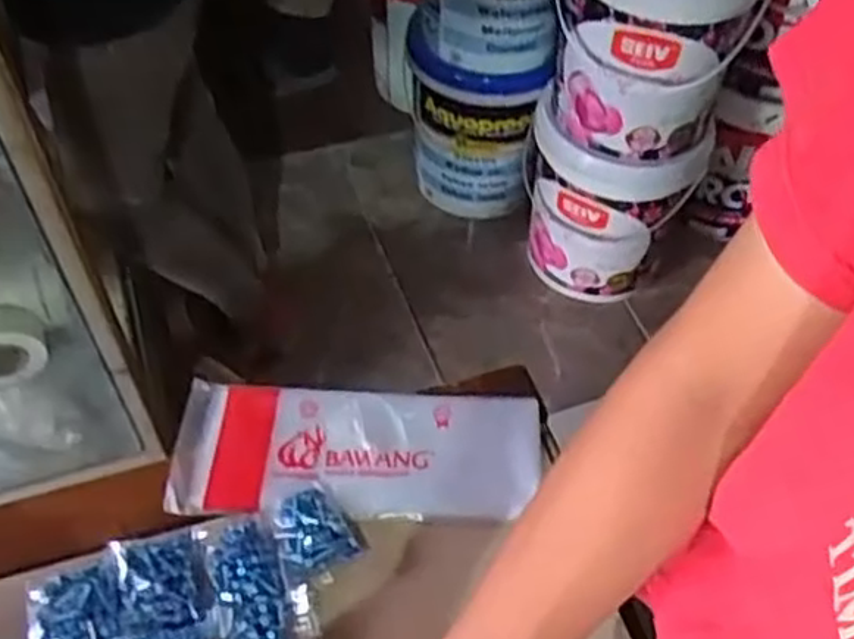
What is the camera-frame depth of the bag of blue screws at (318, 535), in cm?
65.2
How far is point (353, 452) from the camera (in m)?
0.694
